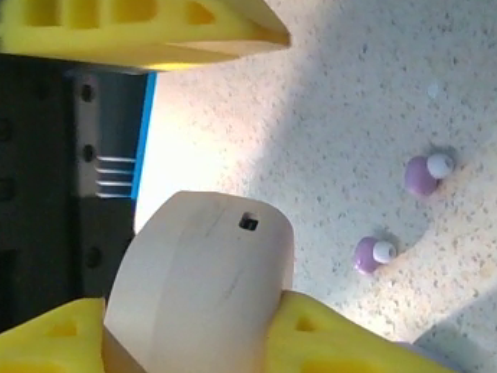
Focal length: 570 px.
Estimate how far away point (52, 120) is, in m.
0.169
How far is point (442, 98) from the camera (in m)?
0.292
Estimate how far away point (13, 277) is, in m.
0.158
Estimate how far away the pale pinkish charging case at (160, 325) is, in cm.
8.1
